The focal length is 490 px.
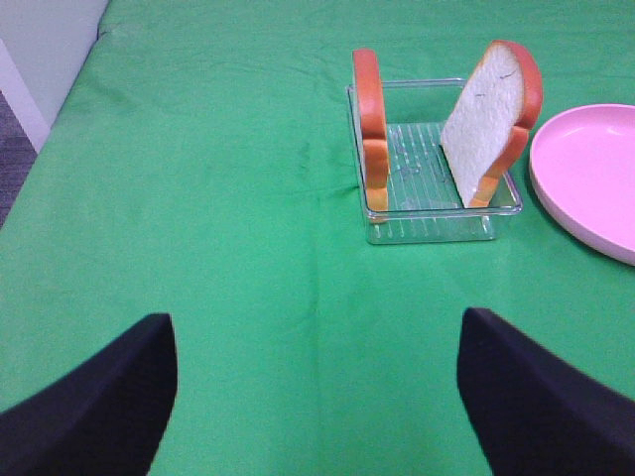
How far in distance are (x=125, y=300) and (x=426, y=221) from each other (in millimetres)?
267

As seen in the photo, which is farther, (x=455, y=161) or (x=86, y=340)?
(x=455, y=161)

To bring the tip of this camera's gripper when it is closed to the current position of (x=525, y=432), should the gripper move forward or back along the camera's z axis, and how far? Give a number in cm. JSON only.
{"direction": "back", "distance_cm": 3.2}

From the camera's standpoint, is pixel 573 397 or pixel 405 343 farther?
pixel 405 343

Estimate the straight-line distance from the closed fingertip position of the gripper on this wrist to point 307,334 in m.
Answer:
0.276

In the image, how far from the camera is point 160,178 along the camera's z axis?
504 mm

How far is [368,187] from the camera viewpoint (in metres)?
0.427

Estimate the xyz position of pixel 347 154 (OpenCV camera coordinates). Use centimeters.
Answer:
(3.4, -6.7, 52.7)

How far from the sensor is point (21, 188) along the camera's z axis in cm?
49.6

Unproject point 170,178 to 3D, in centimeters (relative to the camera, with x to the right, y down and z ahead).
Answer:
(-15.0, -4.0, 50.5)

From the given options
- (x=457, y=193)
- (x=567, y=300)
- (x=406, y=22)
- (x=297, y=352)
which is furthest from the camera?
(x=406, y=22)

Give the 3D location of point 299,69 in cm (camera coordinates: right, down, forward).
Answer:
(-2.1, -18.8, 63.0)

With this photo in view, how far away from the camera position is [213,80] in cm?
61.4

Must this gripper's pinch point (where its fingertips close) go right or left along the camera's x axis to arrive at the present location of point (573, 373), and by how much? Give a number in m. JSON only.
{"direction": "right", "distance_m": 0.046}

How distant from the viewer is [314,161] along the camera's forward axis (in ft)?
1.707

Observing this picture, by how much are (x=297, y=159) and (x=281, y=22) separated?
0.289m

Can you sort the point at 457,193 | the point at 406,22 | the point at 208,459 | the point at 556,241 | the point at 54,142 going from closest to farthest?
the point at 208,459 < the point at 556,241 < the point at 457,193 < the point at 54,142 < the point at 406,22

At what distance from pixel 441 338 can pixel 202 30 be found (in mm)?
538

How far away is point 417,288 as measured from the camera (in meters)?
0.417

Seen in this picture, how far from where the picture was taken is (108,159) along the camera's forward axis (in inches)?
20.57

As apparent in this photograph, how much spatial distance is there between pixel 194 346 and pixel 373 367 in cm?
13.9

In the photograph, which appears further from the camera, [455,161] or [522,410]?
[455,161]

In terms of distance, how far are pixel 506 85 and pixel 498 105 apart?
17mm

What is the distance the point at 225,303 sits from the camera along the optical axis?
0.408 meters

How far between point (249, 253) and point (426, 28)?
450 millimetres

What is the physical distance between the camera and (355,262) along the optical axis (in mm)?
435

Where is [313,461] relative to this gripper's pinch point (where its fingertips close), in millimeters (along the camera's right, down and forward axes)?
(-2, 132, 209)
